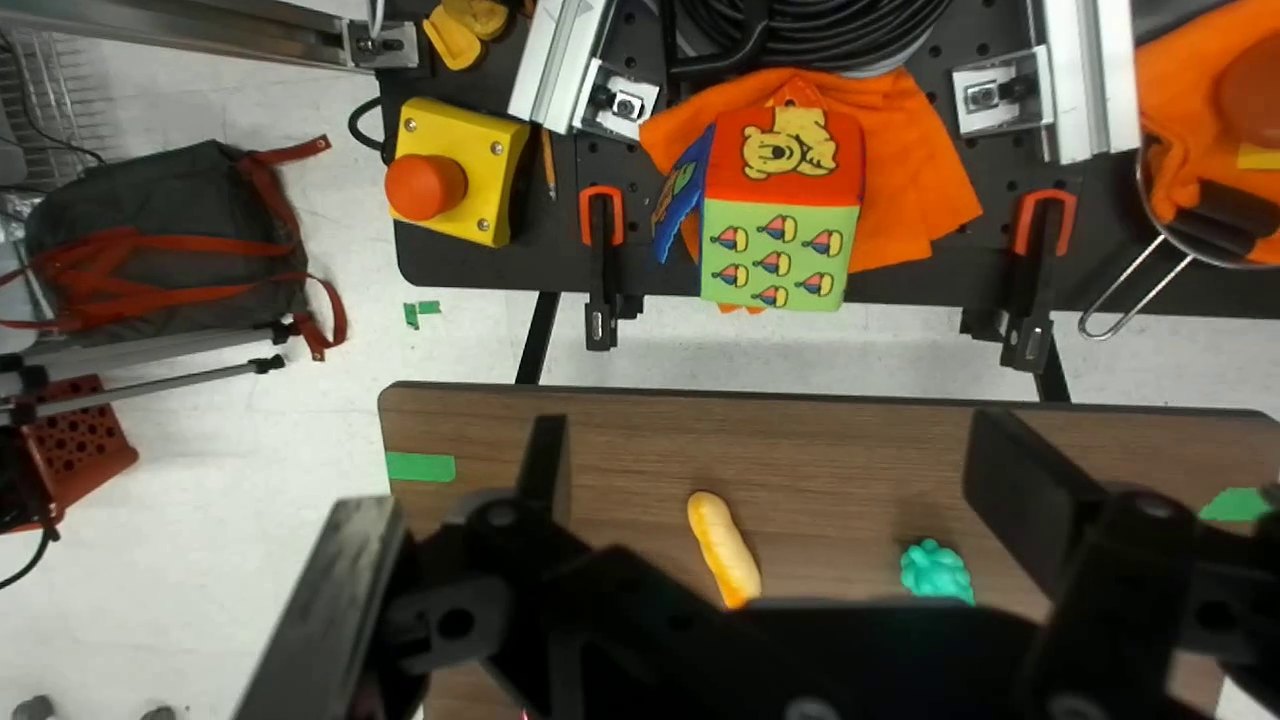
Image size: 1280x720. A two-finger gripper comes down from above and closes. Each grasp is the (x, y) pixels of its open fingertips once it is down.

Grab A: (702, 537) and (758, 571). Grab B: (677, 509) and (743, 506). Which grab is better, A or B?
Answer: B

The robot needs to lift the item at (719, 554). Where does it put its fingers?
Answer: [[693, 548], [754, 531]]

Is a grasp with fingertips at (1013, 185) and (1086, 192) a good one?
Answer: No

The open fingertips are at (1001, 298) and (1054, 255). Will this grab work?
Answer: No

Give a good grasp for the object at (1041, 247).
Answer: [[993, 276], [1064, 283]]

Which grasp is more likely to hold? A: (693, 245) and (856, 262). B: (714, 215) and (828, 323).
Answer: A

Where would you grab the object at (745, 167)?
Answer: [[695, 241], [860, 236]]

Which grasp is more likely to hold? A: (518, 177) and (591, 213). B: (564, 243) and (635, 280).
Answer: B

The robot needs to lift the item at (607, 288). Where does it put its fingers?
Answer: [[583, 265], [631, 267]]

